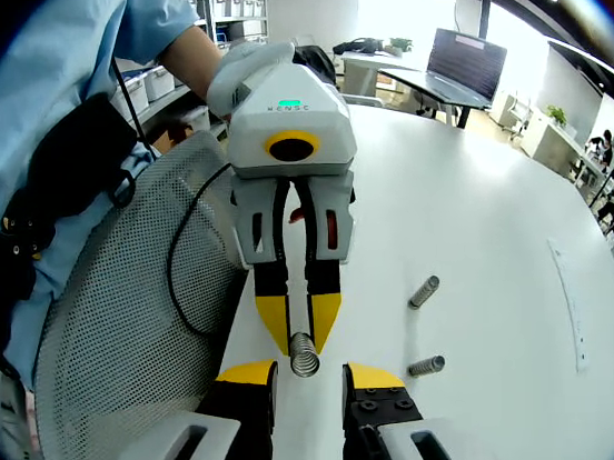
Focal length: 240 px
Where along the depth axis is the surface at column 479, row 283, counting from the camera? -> Roughly 10.2 inches.
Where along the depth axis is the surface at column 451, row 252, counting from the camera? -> Roughly 11.6 inches.
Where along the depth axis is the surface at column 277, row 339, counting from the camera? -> Roughly 5.9 inches.
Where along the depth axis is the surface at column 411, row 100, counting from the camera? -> Roughly 104.7 inches.
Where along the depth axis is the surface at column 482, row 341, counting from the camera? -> Roughly 8.2 inches.
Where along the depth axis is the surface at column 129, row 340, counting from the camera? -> Roughly 6.5 inches.
